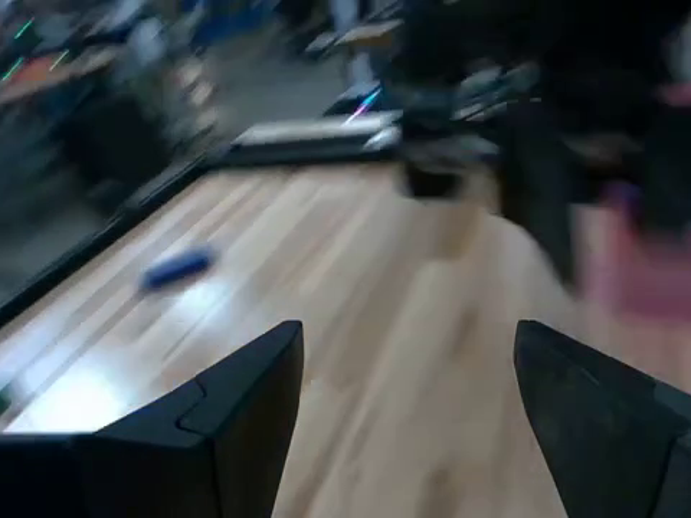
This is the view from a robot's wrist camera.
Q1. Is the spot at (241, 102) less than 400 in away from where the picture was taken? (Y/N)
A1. Y

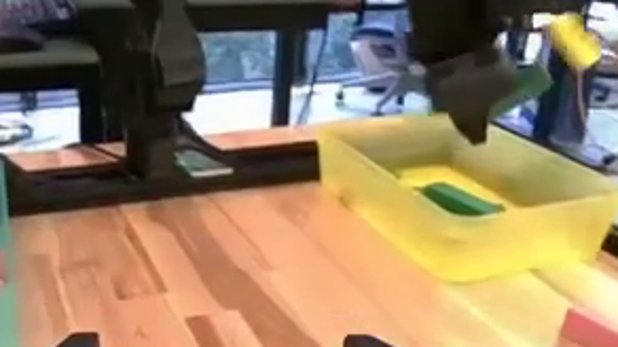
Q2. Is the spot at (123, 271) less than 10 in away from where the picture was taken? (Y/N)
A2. N

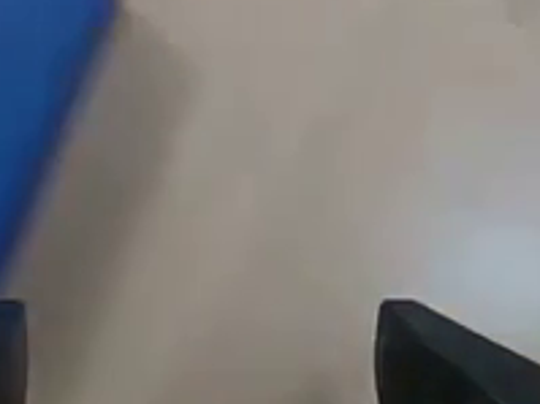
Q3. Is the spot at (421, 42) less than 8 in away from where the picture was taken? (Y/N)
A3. Y

